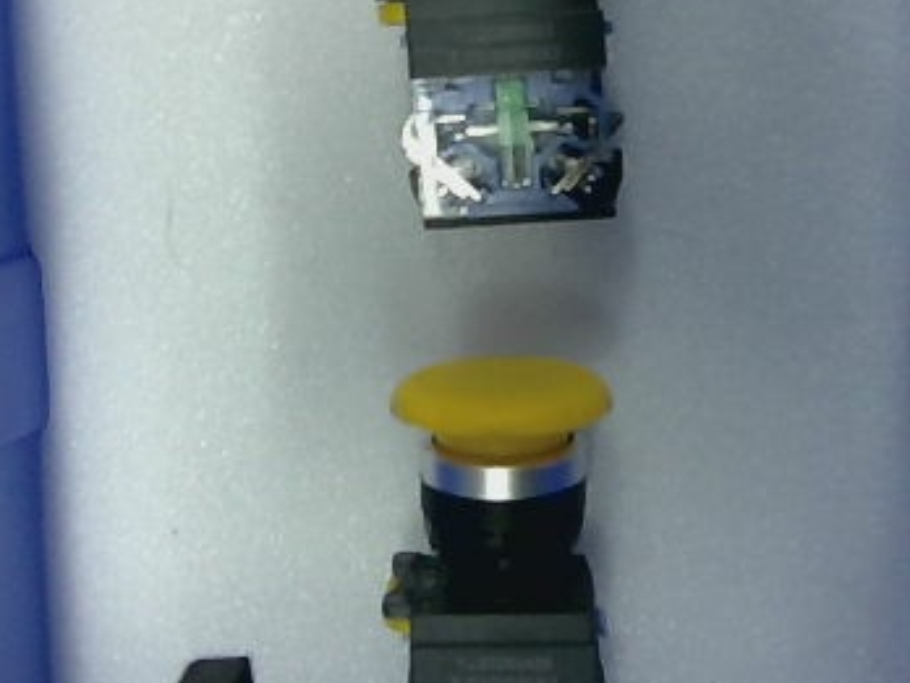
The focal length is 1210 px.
If I push the white foam from its left side, will it move away from the centre or toward the centre of the photo? Format: JSON
Answer: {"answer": "toward the centre"}
The white foam would fall on which page of a book spread, right or left, if the image is printed mirrored? Format: JSON
Answer: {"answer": "right"}
